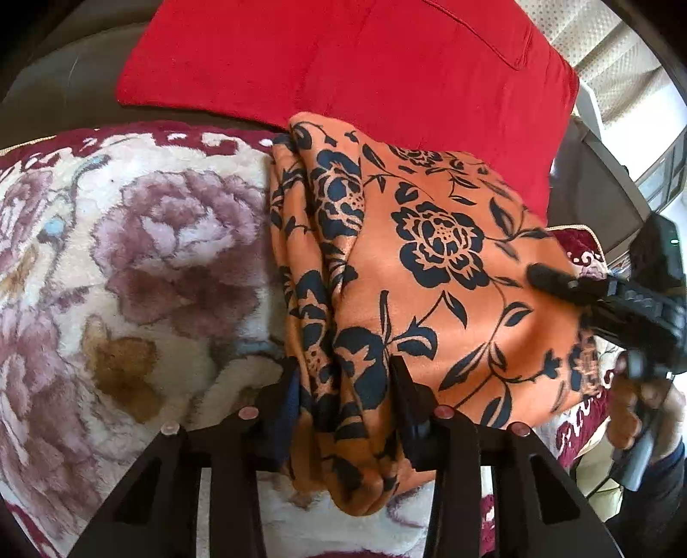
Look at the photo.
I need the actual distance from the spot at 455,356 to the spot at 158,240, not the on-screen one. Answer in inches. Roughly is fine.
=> roughly 7 inches
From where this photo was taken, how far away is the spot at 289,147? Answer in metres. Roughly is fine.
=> roughly 0.16 metres
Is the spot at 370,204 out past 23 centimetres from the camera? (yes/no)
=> no
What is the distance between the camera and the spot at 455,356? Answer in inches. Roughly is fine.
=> roughly 5 inches
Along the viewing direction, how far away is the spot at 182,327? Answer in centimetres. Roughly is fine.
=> roughly 12 centimetres
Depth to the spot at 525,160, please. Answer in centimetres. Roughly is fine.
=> roughly 40 centimetres
